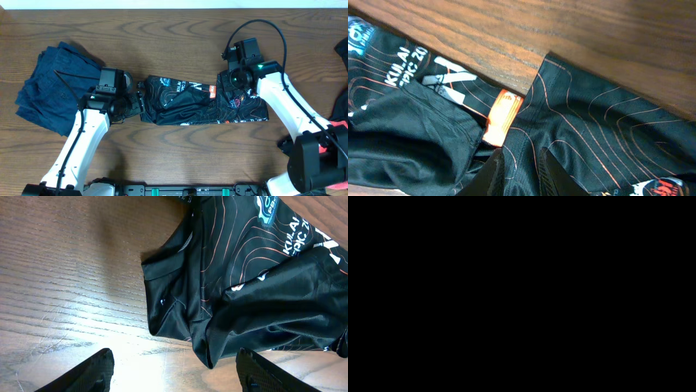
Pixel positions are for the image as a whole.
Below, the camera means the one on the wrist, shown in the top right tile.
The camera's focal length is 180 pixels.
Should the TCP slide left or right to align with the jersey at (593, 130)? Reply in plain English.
For alignment with the jersey at (593, 130), the direction of travel is right.
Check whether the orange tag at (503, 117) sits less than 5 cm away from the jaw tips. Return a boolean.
false
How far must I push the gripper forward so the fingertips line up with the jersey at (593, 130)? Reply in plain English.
Measured along the approach axis, the fingertips are short of the jersey at (593, 130) by 58 mm.
